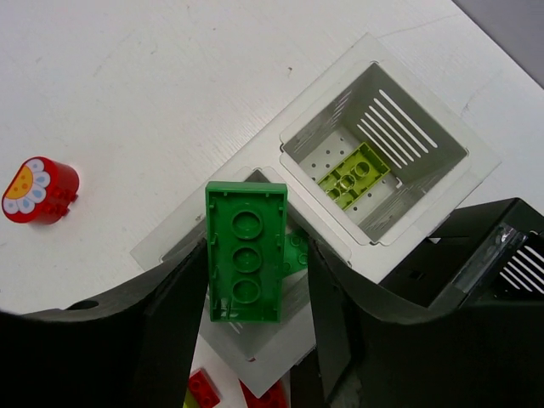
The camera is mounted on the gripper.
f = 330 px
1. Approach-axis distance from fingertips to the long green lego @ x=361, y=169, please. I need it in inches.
4.8 inches
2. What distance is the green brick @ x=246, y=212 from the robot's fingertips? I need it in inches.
0.8 inches
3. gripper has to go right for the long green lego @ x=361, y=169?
Yes
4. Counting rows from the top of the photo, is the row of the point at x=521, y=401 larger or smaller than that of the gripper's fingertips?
Larger
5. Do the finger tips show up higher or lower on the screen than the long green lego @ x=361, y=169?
Lower
